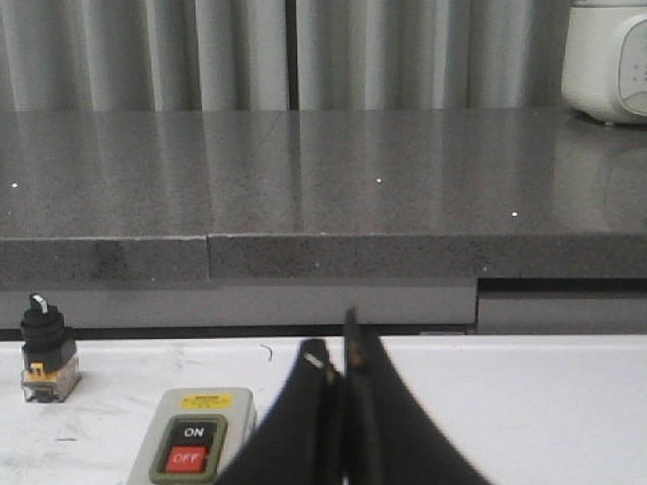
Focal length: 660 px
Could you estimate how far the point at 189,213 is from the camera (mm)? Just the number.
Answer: 594
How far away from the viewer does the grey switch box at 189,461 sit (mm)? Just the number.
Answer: 348
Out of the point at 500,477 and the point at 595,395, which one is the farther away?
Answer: point at 595,395
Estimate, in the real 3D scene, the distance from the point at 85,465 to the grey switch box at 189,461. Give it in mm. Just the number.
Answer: 116
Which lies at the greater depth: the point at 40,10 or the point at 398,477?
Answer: point at 40,10
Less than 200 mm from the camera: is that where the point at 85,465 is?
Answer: no
